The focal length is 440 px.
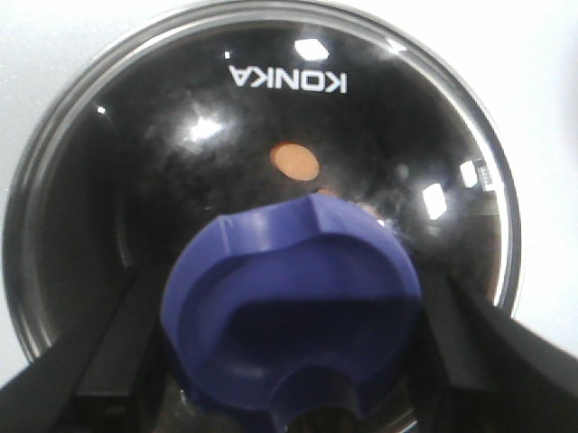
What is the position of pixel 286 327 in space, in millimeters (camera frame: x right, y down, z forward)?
(-1, 27, 91)

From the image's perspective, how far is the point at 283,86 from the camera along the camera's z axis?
0.17 m

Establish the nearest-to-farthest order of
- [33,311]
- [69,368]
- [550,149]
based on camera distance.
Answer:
[69,368]
[33,311]
[550,149]

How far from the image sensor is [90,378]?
2.91 inches

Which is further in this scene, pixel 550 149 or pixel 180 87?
pixel 550 149

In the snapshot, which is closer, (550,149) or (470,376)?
(470,376)

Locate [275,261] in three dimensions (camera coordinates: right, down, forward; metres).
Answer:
(-0.003, 0.013, 0.086)

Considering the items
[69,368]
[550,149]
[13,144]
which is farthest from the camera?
[550,149]

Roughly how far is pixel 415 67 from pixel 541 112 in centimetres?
13.4

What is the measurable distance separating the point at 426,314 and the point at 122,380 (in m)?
0.06

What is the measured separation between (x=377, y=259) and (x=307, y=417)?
36mm

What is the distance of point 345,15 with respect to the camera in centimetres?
15.3

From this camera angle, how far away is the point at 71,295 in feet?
0.49

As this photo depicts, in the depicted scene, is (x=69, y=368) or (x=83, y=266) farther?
(x=83, y=266)

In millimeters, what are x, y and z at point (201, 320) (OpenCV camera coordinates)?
(-17, 25, 88)

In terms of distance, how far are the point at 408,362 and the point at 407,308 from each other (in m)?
0.01

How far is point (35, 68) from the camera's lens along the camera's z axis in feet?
0.72

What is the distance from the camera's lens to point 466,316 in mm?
92

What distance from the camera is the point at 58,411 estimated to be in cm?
6.6

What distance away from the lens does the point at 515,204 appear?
6.38 inches

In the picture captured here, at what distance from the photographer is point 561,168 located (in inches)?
10.05

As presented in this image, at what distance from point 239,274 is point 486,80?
0.21m

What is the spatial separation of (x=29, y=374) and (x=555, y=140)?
0.27m
